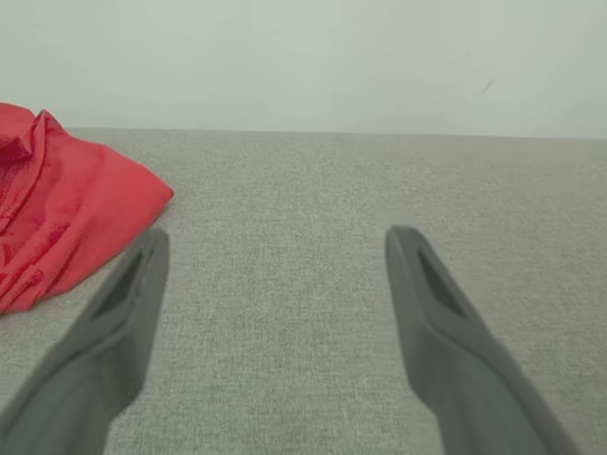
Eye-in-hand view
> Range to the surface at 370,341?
25 cm
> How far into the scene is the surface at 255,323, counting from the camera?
25 cm
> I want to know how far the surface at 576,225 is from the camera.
34 cm
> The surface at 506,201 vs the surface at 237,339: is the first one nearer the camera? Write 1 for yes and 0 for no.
0
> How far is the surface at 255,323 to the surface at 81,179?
14 cm
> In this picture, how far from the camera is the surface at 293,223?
32 cm
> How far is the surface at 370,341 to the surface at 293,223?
10 cm
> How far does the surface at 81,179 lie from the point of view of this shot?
31 cm
